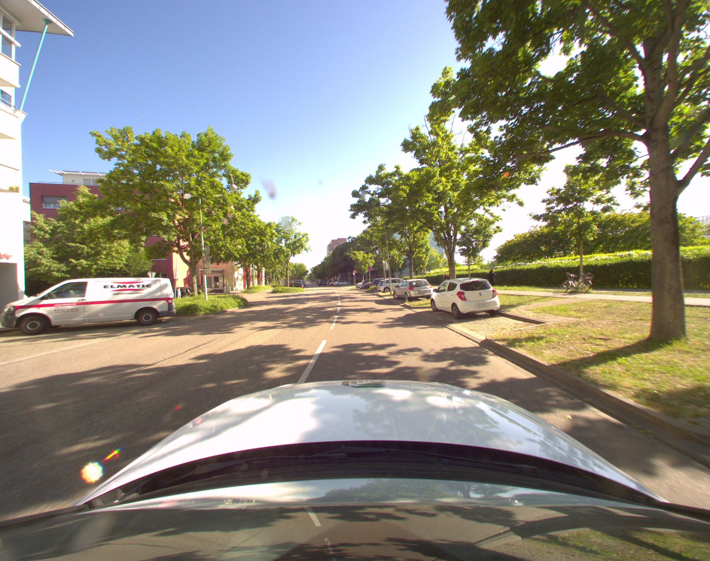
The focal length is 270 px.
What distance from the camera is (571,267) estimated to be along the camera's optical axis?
58.1ft

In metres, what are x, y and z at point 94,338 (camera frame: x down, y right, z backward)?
(1.88, -8.49, -8.50)

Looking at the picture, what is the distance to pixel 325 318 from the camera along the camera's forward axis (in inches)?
430

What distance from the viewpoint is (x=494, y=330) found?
24.4ft

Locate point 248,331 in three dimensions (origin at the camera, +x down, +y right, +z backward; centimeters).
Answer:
(171, -371, -884)

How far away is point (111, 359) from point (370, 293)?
24544 millimetres

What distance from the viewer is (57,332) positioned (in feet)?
31.9

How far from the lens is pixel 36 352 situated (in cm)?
683

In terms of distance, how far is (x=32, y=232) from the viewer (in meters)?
19.6

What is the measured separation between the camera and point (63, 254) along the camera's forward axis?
68.3 feet

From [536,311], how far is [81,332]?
53.5 feet

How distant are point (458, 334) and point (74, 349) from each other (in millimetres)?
10298

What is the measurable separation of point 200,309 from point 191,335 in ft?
21.1

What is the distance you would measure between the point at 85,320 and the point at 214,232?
32.5 feet

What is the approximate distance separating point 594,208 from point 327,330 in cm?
1421

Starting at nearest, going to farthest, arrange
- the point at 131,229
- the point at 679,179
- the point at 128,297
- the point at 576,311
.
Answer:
the point at 679,179
the point at 576,311
the point at 128,297
the point at 131,229

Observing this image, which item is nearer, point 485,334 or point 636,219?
point 485,334

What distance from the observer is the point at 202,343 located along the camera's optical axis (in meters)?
7.30

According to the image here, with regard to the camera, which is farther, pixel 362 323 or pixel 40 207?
pixel 40 207

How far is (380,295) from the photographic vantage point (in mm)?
25148

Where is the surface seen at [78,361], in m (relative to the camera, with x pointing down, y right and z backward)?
(1.79, -6.17, -5.82)

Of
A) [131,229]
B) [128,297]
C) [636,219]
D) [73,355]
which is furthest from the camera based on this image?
[636,219]
